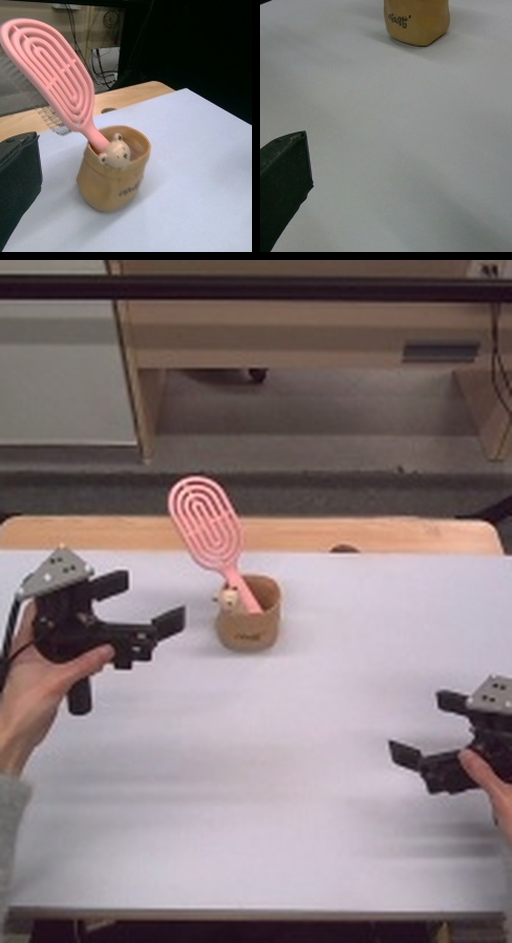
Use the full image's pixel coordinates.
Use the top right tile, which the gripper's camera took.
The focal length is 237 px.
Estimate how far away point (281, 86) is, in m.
0.279
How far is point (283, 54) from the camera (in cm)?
33.4
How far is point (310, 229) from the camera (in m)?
0.154
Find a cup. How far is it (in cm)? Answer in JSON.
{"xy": [416, 17], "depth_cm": 26.3}
